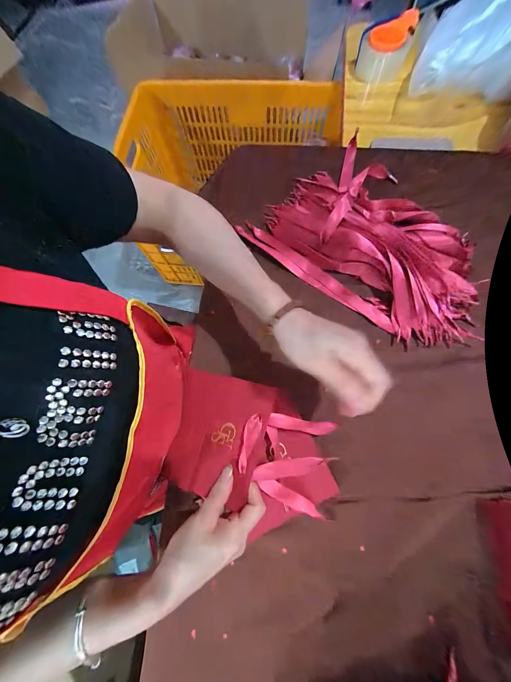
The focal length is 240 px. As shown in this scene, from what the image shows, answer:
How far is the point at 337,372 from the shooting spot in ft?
0.665

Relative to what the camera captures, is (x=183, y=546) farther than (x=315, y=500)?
No

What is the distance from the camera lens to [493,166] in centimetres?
42.4

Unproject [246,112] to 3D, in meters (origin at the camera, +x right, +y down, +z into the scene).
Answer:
(-0.030, -0.752, 0.799)

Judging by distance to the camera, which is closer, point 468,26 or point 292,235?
point 292,235

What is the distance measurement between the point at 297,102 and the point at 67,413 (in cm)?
101.0

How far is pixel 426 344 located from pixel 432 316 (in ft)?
0.133

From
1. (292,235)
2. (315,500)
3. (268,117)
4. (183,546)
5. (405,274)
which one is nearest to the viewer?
(183,546)

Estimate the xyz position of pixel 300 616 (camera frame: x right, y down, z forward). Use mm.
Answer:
(51, 312, 275)

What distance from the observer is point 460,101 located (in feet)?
1.776

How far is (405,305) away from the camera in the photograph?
1.157 feet

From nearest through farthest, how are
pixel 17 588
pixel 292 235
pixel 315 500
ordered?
1. pixel 17 588
2. pixel 315 500
3. pixel 292 235

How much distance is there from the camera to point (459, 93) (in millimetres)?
530

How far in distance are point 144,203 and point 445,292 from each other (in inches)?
15.68

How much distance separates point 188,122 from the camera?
2.731 feet

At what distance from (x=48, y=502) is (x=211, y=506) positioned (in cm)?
15.2

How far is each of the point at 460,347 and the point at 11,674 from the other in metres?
0.574

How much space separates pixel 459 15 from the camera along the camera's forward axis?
0.509 metres

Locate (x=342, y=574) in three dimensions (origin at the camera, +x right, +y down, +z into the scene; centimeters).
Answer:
(10.4, 27.7, 28.8)

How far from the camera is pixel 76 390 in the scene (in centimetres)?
14.9

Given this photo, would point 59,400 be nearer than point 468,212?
Yes

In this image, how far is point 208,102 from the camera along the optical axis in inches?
30.25

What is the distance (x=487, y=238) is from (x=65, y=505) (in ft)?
2.441
